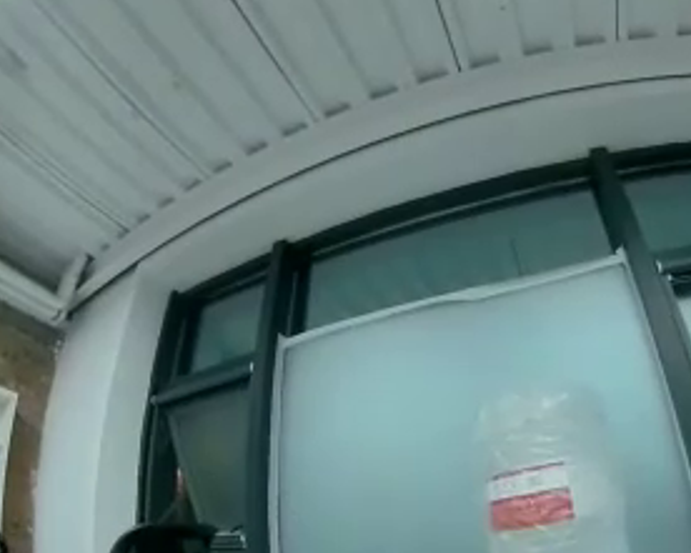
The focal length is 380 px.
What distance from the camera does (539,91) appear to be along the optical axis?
1436mm

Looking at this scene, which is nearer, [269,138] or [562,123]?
[562,123]

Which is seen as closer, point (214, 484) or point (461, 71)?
point (461, 71)

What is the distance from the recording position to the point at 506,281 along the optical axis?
142.8 centimetres

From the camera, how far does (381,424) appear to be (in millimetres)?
1393

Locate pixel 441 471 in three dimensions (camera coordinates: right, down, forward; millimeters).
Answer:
(291, 663, 1166)

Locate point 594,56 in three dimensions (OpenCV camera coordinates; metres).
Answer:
(0.933, -1.036, 1.377)

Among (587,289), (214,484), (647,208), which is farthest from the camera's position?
(214,484)

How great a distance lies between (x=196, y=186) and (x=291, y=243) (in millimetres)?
650

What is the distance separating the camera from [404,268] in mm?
1875

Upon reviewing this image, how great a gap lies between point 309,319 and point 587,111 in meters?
1.604

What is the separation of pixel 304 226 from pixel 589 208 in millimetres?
1413

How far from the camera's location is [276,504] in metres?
1.459

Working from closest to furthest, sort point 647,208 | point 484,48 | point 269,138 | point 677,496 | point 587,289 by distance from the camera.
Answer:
1. point 677,496
2. point 587,289
3. point 647,208
4. point 484,48
5. point 269,138

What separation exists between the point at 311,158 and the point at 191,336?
1335mm

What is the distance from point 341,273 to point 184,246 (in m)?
0.922

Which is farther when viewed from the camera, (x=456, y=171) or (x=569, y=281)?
(x=456, y=171)

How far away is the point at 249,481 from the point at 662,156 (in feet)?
7.598

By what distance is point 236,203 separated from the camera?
83.69 inches

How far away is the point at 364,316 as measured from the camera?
1721mm

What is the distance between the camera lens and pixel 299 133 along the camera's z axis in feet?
6.615

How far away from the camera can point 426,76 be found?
1.706 m

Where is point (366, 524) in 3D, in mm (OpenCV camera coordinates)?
(11, 875, 1220)
